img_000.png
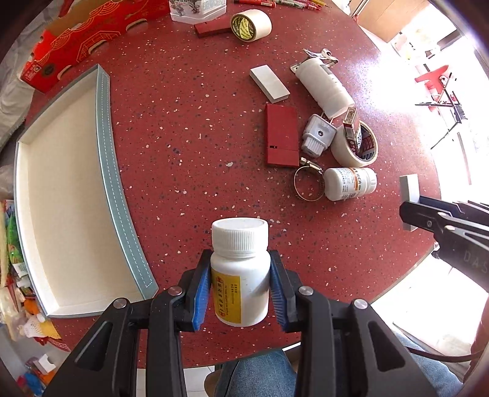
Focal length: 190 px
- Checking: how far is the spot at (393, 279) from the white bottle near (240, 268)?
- 255 millimetres
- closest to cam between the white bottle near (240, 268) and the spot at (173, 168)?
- The white bottle near (240, 268)
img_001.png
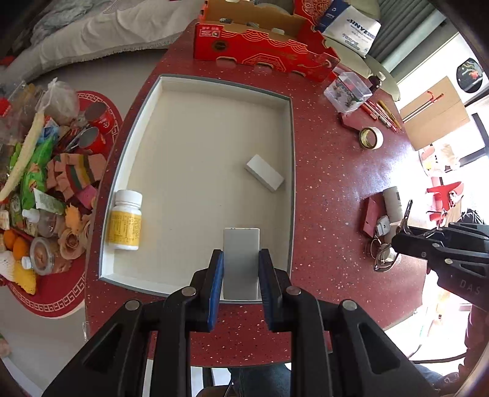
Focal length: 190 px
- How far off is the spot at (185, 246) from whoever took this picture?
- 206 millimetres
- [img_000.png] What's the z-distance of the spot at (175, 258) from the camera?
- 166 millimetres
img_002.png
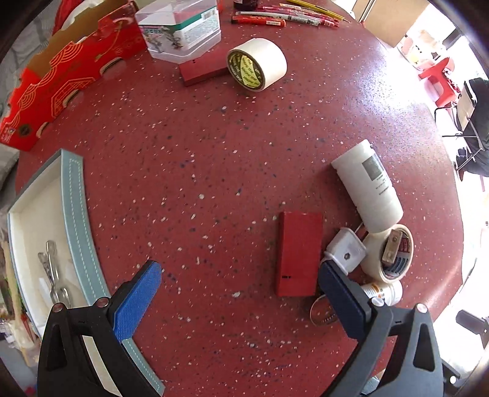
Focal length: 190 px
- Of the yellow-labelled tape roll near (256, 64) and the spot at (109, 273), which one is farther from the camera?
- The spot at (109, 273)
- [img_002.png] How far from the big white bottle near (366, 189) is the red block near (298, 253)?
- 72 millimetres
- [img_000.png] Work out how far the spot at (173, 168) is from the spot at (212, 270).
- 105 millimetres
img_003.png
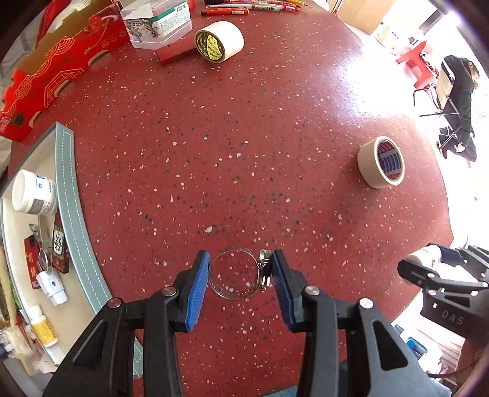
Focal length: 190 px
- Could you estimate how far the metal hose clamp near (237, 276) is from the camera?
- 154 millimetres
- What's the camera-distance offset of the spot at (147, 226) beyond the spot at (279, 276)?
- 57 millimetres
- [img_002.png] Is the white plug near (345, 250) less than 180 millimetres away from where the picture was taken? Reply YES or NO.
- YES
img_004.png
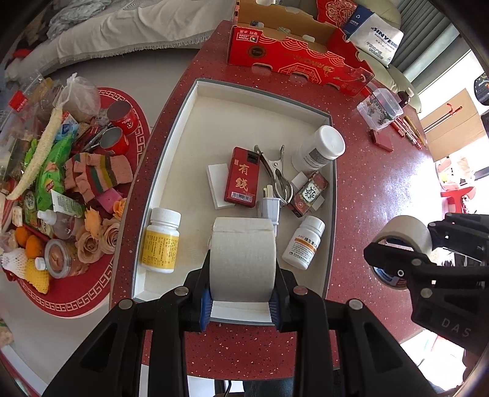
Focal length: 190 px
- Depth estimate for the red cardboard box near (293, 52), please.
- 231 millimetres
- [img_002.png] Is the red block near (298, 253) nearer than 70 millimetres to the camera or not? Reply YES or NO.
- NO
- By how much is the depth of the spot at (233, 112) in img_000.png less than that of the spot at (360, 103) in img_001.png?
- 119 millimetres
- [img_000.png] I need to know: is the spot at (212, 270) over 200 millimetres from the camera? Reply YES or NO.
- NO
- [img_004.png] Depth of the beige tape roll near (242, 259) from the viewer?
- 81 millimetres
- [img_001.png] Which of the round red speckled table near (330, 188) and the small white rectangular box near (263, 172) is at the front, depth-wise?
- The small white rectangular box
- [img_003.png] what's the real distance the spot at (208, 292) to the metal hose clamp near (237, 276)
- 29 millimetres
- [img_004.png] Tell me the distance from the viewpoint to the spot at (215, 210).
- 213 millimetres
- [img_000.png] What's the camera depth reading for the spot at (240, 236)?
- 94 millimetres
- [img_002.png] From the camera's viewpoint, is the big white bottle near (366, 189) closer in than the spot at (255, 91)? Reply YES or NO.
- YES
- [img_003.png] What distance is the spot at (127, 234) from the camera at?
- 150 millimetres
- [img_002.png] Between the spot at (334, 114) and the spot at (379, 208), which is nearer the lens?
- The spot at (379, 208)
